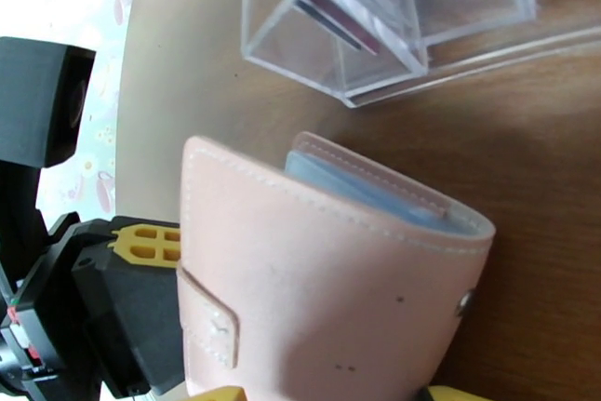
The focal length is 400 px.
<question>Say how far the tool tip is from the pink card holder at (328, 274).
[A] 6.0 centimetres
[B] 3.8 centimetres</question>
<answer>B</answer>
